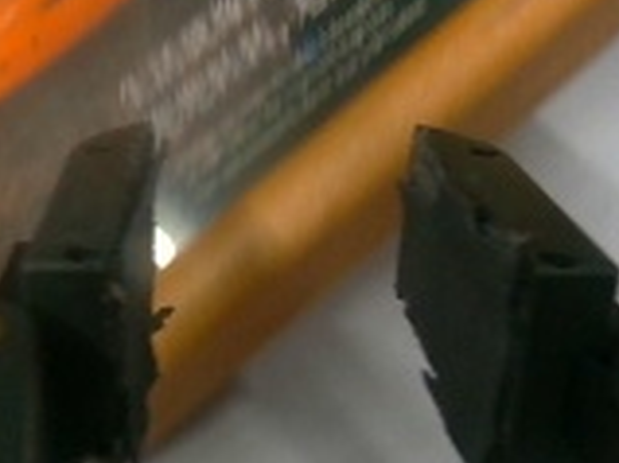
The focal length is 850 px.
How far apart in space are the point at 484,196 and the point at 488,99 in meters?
0.03

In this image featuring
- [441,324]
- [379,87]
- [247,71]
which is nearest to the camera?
[441,324]

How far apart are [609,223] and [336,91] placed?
0.216 ft

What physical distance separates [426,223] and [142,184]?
0.03 meters

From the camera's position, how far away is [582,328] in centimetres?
7.5

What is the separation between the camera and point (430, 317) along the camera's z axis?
94 millimetres

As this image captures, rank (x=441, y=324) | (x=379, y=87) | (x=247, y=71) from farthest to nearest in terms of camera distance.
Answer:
1. (x=247, y=71)
2. (x=379, y=87)
3. (x=441, y=324)

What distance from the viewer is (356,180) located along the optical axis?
110mm

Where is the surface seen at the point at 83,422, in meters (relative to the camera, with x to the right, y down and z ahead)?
(-0.020, 0.017, 0.074)

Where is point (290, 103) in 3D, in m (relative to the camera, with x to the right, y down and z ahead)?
(-0.003, -0.021, 0.135)

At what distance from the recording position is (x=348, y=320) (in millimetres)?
160

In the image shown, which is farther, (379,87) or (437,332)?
(379,87)

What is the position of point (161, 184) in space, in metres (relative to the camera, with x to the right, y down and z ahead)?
(-0.023, -0.007, 0.126)

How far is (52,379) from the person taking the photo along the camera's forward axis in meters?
0.07

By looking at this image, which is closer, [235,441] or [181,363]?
[181,363]

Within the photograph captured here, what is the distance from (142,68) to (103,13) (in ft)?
0.05

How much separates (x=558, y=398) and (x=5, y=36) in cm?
12.3

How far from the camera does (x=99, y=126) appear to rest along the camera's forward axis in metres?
0.14

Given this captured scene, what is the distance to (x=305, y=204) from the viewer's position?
11.4 cm

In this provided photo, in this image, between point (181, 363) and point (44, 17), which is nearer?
point (181, 363)

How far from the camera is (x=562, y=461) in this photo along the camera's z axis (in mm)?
81

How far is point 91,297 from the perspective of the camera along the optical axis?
0.07 metres
